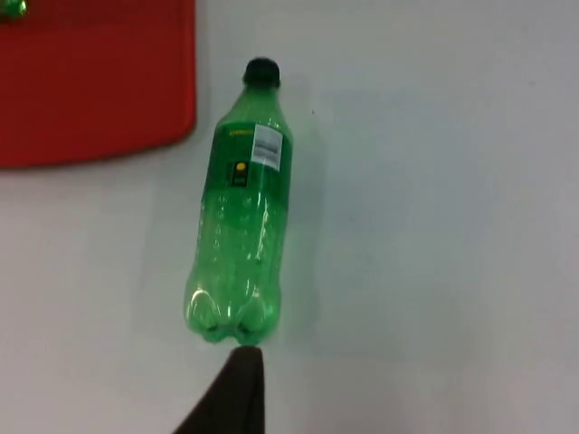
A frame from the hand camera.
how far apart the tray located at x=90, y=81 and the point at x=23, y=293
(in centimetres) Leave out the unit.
20.6

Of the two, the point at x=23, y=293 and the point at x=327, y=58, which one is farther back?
point at x=327, y=58

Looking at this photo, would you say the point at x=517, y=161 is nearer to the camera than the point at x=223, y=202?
no

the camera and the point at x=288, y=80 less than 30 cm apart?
no

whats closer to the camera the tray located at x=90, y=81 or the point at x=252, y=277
point at x=252, y=277

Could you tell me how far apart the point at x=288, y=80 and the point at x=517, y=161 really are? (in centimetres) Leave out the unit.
21.0

